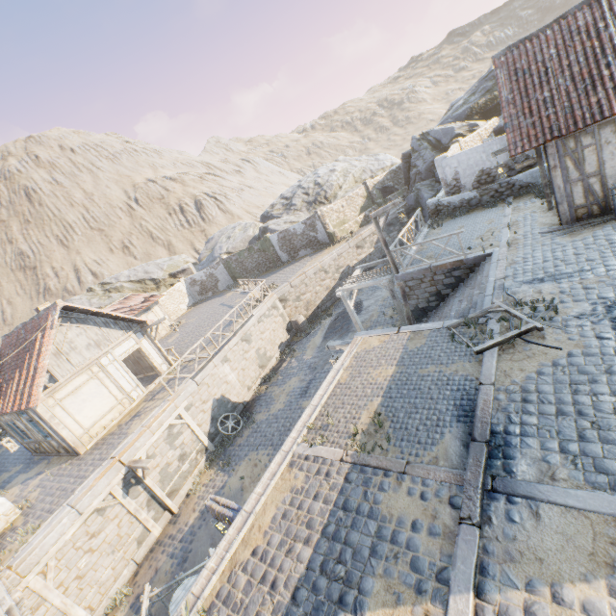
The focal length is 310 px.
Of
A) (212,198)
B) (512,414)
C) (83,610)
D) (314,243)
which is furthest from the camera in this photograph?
(212,198)

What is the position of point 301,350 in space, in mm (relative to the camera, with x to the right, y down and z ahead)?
(-400, 2738, 19688)

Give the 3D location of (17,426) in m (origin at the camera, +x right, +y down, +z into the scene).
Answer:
(-13.91, 5.70, 14.77)

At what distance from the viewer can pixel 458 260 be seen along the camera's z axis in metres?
12.3

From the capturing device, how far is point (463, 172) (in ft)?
55.4

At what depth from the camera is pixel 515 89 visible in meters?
10.5

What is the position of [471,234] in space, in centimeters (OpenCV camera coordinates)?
(745, -336, 1406)

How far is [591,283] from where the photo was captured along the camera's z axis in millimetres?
7609

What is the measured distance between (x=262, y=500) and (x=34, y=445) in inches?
614

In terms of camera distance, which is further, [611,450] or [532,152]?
[532,152]

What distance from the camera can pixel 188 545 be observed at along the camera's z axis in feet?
35.3

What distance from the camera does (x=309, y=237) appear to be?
92.5 feet

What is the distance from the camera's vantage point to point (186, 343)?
21781 mm

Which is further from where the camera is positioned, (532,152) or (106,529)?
(532,152)

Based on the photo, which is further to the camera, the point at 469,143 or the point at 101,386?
the point at 469,143

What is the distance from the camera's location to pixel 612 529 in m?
3.75

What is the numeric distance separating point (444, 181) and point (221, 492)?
756 inches

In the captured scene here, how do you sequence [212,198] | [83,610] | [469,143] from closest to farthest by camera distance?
[83,610], [469,143], [212,198]

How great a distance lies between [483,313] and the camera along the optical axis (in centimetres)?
839

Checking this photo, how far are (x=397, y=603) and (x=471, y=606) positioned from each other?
0.93m

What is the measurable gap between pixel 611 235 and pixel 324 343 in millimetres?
13487

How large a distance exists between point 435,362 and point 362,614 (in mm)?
5256

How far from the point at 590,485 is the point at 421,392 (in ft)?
10.7
